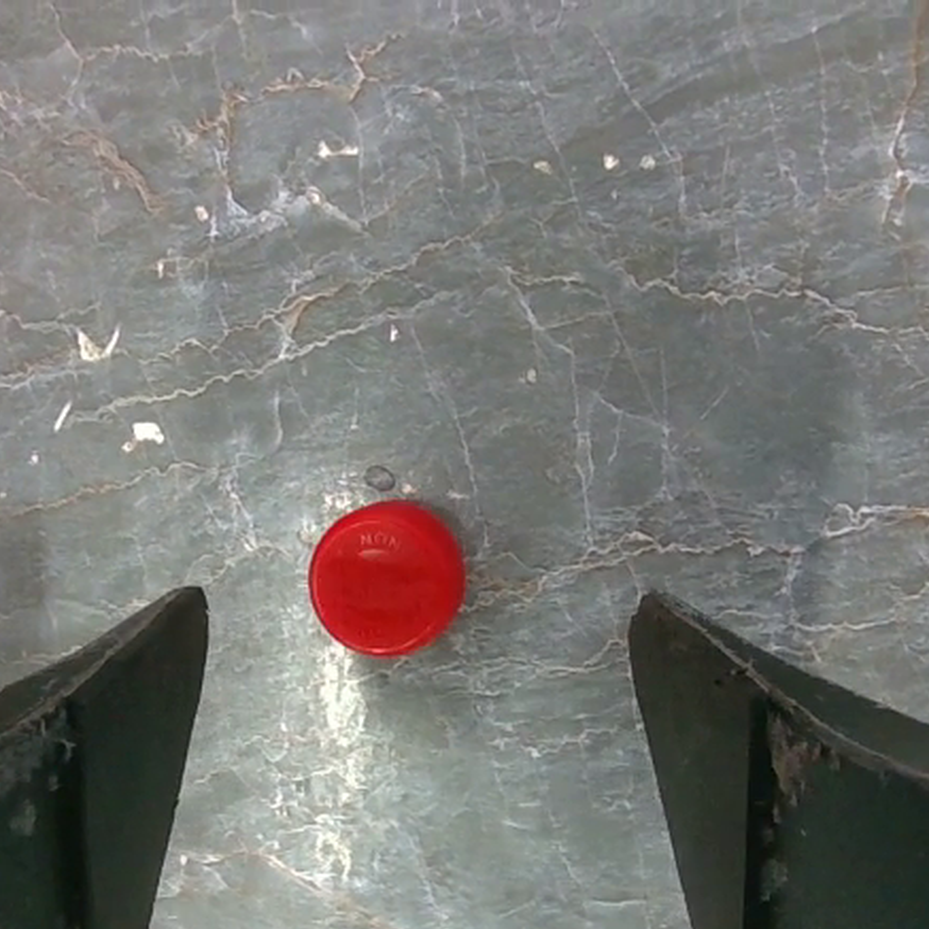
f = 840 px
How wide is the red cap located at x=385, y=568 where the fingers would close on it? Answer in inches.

1.3 in

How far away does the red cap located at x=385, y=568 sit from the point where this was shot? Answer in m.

0.168 m

